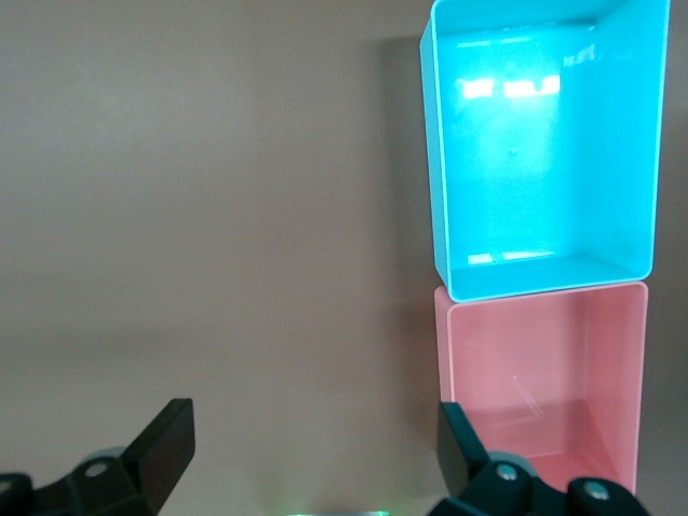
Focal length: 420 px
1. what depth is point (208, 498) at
Along the camera's viewing axis, point (208, 498) is 0.633 metres out.
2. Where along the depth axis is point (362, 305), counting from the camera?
Point (362, 305) lies at roughly 0.571 metres from the camera.
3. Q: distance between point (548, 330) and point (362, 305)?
The segment joining point (548, 330) and point (362, 305) has a length of 0.270 metres.
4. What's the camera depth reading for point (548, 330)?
Looking through the camera, point (548, 330) is about 0.590 metres away.
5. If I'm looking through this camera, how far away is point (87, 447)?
From the look of it, point (87, 447) is 0.604 metres from the camera.
